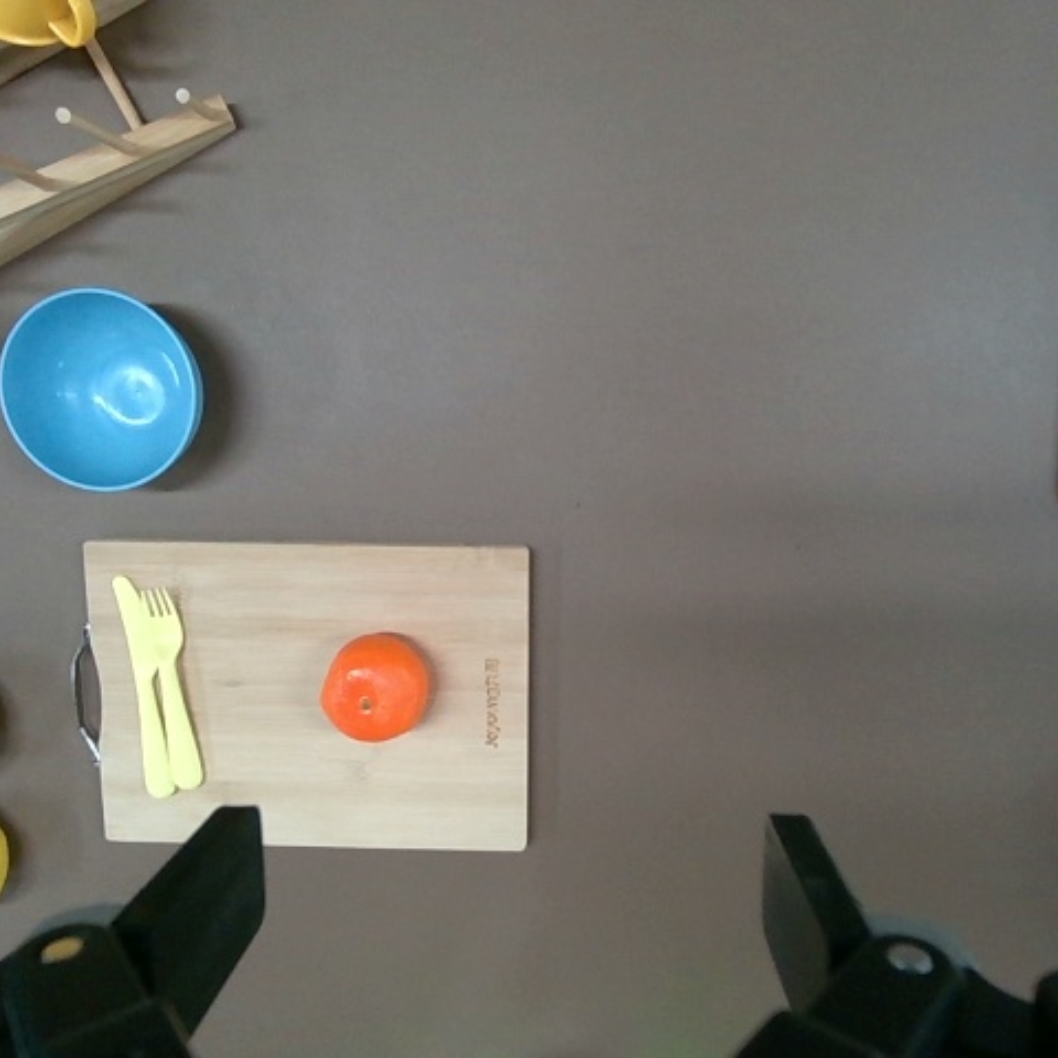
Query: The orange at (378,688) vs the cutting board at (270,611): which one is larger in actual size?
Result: The cutting board
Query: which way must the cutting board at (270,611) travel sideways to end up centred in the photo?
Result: Right
